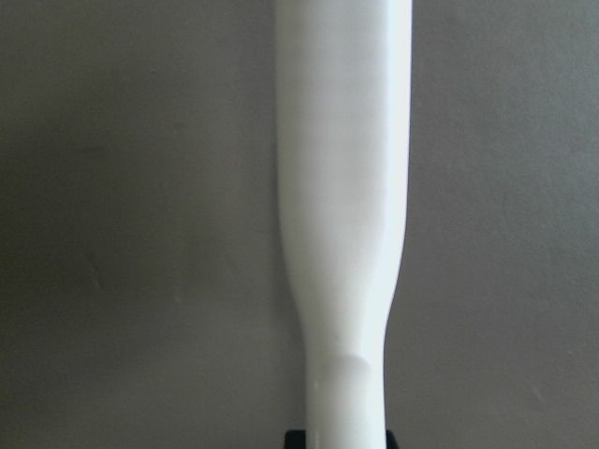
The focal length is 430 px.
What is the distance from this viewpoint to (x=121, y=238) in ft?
0.761

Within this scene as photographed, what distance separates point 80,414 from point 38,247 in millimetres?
95

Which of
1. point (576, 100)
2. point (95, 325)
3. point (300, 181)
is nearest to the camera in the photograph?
point (300, 181)

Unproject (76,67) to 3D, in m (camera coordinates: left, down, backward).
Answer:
(0.119, -0.082, -0.229)

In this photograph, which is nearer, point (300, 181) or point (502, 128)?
point (300, 181)

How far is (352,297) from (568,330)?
0.501ft

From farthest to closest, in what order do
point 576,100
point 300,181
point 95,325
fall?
point 95,325 → point 576,100 → point 300,181

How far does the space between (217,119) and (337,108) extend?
112 mm

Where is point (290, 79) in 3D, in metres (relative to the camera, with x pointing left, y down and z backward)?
(0.003, -0.045, -0.135)

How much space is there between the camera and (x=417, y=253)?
221mm

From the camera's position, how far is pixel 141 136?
0.228 m

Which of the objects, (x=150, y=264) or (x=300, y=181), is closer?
(x=300, y=181)

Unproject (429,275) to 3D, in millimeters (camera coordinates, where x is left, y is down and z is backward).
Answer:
(-65, 27, -221)

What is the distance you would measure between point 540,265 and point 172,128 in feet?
0.657

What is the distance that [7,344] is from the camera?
24.0 centimetres

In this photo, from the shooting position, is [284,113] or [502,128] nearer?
[284,113]

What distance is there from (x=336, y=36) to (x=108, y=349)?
20.0 cm

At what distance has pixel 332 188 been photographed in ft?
0.418

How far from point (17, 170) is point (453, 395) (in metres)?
0.261

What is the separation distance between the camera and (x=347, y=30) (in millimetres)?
131

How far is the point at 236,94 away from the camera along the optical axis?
0.732 ft

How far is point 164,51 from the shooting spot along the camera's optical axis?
0.738ft

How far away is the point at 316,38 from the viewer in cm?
13.2
